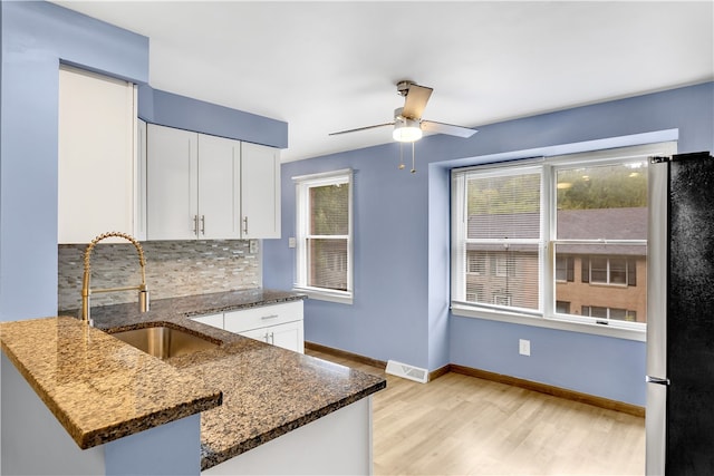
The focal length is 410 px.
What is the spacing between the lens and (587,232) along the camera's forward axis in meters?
3.38

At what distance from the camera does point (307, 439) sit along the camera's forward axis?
115 cm

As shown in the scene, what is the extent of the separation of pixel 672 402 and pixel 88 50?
2.99 metres

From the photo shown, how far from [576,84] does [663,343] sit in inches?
65.8

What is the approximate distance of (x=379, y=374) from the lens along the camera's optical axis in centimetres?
414

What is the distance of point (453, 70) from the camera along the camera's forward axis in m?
2.39

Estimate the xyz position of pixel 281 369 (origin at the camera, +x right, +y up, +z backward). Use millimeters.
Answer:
(-270, -473, -1455)

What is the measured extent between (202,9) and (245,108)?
1.40 metres

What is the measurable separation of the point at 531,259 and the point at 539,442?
1.57 m

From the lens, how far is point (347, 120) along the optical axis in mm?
3424

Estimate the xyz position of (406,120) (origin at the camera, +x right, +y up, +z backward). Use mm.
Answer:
(328, 775, -2680)

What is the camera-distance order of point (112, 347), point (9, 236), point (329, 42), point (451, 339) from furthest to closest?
point (451, 339), point (329, 42), point (9, 236), point (112, 347)

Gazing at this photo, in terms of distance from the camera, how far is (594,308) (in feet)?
11.1

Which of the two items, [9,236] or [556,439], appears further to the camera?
[556,439]

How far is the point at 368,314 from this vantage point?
442cm

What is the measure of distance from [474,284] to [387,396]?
1.40m

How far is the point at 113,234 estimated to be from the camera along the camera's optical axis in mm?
1714

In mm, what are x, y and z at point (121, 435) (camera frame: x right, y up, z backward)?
(-356, -298, -611)

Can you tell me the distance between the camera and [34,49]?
168 cm

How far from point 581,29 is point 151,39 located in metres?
2.09

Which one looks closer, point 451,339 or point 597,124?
point 597,124

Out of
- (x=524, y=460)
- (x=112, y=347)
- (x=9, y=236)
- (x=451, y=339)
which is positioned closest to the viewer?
(x=112, y=347)

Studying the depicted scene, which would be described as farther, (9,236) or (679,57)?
(679,57)
